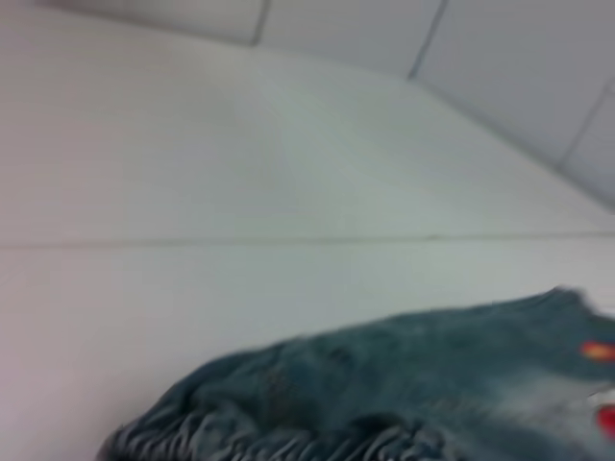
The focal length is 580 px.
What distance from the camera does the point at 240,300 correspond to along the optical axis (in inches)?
15.60

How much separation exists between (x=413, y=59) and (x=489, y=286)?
795 mm

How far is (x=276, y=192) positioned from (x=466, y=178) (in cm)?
35.6

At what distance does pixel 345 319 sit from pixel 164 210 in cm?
16.6

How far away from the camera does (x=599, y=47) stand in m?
0.96

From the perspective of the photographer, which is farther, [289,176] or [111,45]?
[111,45]

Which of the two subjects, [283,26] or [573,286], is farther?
[283,26]

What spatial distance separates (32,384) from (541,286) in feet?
1.56

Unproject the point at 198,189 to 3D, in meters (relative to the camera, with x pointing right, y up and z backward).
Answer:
(-0.089, 0.038, -0.510)

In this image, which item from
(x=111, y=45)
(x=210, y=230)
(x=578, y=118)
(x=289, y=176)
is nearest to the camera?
(x=210, y=230)

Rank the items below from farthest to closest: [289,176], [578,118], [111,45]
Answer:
1. [578,118]
2. [111,45]
3. [289,176]

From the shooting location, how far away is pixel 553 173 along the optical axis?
1003 mm

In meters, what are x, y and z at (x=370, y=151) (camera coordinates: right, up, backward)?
(0.091, 0.108, -0.764)

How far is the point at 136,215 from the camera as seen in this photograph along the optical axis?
0.44m

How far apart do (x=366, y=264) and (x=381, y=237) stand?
6.4 cm

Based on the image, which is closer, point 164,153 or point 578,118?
point 164,153

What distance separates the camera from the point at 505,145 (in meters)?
1.06

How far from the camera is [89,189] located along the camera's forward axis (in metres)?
0.45

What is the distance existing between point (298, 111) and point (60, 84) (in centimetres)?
31.5

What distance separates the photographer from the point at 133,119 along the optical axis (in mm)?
589

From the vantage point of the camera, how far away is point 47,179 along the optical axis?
0.44m

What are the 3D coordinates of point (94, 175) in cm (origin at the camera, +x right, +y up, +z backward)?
(-16.5, 4.7, -47.2)

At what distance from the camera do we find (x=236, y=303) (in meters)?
0.39
